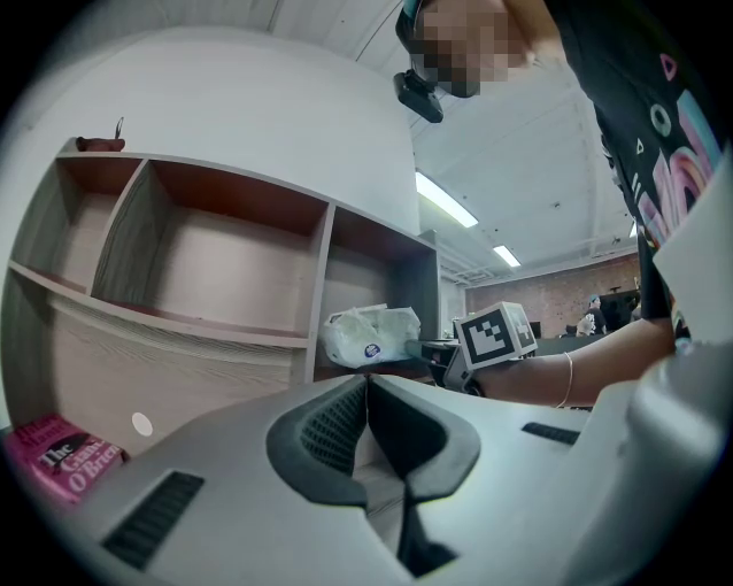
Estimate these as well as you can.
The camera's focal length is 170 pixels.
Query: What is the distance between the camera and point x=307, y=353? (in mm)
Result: The depth is 214 millimetres.
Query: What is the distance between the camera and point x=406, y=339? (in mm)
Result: The depth is 313 millimetres.
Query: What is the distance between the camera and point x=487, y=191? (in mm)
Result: The depth is 2081 millimetres.
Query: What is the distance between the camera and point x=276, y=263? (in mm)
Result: The depth is 324 millimetres.
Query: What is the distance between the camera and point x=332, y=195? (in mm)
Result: The depth is 428 millimetres.
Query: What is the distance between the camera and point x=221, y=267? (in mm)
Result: The depth is 268 millimetres.
